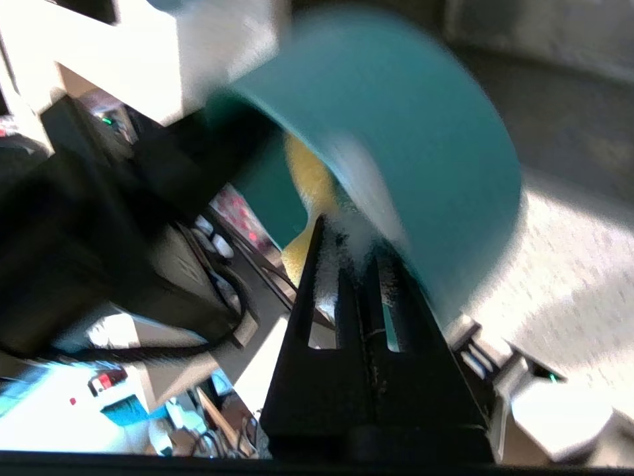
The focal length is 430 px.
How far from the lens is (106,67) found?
58.0cm

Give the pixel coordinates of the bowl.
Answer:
(415, 132)

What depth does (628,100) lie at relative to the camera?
0.313 m

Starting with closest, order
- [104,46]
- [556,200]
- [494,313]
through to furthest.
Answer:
[556,200] < [494,313] < [104,46]

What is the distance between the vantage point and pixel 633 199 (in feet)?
0.719

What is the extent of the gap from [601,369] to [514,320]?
0.049m

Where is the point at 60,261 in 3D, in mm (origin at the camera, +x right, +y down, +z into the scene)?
(-89, 8, 147)

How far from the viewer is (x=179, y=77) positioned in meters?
0.443

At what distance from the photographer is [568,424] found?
3.224 ft

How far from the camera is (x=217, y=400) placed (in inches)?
73.93

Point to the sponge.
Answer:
(307,179)

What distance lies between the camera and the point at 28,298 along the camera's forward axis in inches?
5.73

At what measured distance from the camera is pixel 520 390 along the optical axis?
1049mm

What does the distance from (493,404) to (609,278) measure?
693 mm

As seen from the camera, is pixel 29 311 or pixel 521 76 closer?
pixel 29 311

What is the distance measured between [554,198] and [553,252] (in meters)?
0.029

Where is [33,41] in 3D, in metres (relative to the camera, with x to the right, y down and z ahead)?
(-0.559, -0.388, 0.828)

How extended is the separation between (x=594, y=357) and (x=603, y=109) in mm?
186

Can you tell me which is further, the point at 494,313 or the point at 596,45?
the point at 596,45
